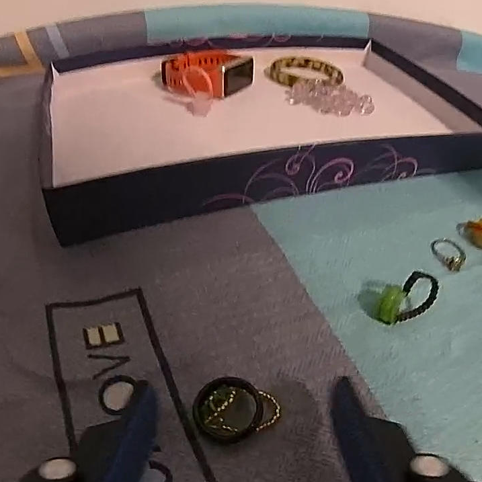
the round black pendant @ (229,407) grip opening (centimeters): 2.5
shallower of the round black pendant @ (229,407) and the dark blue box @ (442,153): round black pendant
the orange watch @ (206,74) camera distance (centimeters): 25.6
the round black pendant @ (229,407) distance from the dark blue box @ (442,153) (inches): 7.7
